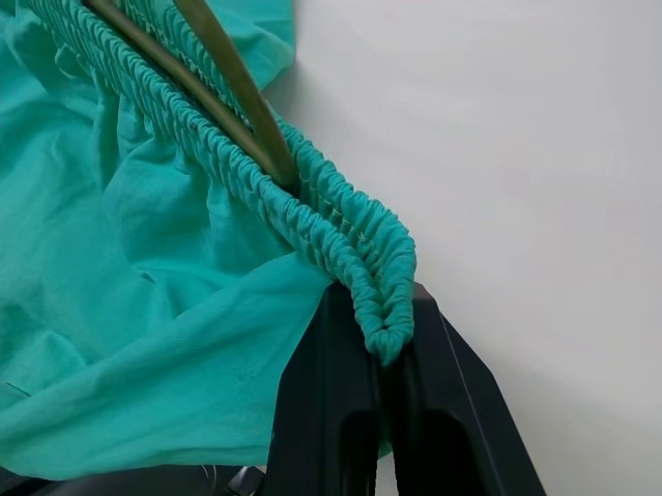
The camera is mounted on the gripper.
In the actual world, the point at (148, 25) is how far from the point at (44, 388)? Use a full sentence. Taking depth into account, the point at (148, 25) and the point at (44, 388) are 11 centimetres apart.
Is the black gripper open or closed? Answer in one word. Closed
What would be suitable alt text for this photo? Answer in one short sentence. Black gripper jaws hold the edge of a teal cloth item above a pale surface.
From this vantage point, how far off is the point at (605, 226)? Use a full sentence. The z-distance from the camera to the point at (605, 226) is 18 centimetres.
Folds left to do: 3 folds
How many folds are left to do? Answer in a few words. 3 folds
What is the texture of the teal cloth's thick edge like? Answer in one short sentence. It is tightly gathered into small, ridged puckers.
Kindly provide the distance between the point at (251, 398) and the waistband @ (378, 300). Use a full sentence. The vector from the point at (251, 398) to the waistband @ (378, 300) has a length of 5 centimetres.
